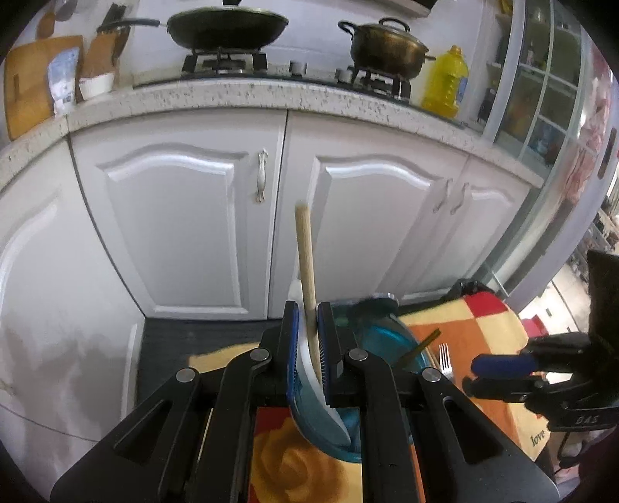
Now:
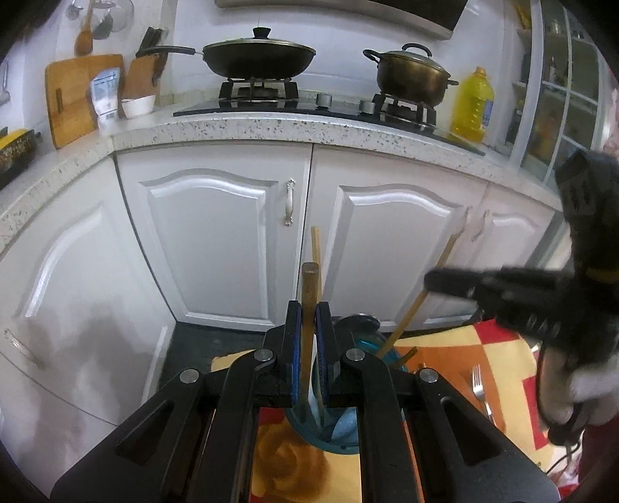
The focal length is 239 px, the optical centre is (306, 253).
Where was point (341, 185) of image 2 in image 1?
[317, 156]
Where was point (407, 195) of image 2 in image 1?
[388, 167]
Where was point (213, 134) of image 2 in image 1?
[177, 103]
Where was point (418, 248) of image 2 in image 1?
[397, 222]
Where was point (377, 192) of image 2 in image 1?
[355, 163]
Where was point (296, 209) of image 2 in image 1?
[269, 183]
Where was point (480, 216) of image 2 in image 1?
[459, 189]
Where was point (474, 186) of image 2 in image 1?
[454, 158]
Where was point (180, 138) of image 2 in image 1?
[140, 110]
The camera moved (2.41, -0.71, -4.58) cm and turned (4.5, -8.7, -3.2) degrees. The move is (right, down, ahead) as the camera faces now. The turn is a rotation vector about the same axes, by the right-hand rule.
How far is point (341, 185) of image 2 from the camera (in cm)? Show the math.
In image 1: (317, 156)
Lens distortion: too large to triangulate
Estimated depth: about 46.9 cm
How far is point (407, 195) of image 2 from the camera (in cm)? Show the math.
In image 1: (388, 167)
Lens distortion: too large to triangulate
Estimated depth: about 48.5 cm
